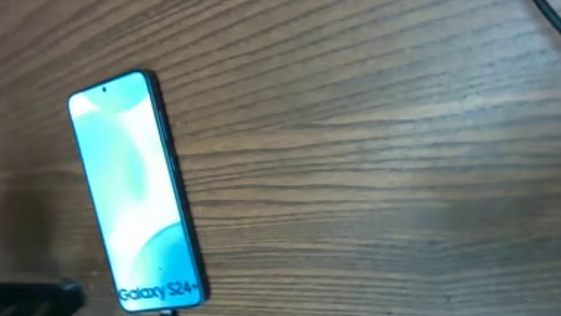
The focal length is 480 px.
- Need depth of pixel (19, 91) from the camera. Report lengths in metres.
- Estimated at 0.388 m.
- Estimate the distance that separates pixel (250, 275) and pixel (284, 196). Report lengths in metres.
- 0.059 m or so.
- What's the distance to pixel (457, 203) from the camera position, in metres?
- Somewhere near 0.243 m.
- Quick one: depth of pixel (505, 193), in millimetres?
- The depth is 231 mm.
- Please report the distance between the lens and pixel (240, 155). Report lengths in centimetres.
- It's 30.2 cm away.
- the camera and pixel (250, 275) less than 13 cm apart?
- No
